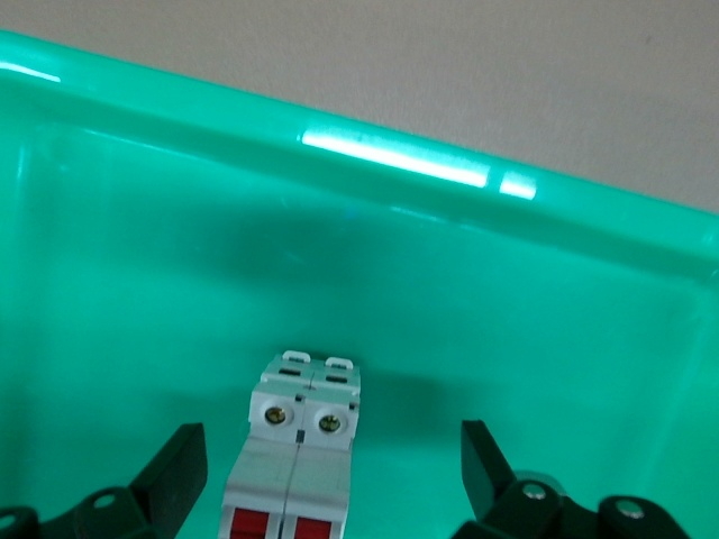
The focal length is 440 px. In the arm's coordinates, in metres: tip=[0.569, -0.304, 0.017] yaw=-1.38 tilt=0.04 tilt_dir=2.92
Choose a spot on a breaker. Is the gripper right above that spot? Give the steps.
Breaker: at (294, 455)
Where the gripper would land: (333, 429)
Error right in the image ~ -0.010 m
Error up in the image ~ 0.005 m (measured parallel to the ground, though from here the point appears below the landing spot)
Image right, in the arm's axes = (cos(yaw), sin(yaw)) = (cos(-1.38), sin(-1.38)) = (0.190, -0.982)
Image up, in the arm's axes = (-sin(yaw), cos(yaw)) = (0.982, 0.190)
Move = error right * image right + error up * image up = -0.010 * (0.190, -0.982) + 0.005 * (0.982, 0.190) = (0.003, 0.011) m
Goal = tip + move = (0.569, -0.304) + (0.003, 0.011) = (0.572, -0.293) m
Distance to move = sqrt(0.003**2 + 0.011**2) = 0.011 m
Lined up (within 0.02 m)? 0.011 < 0.02, so yes
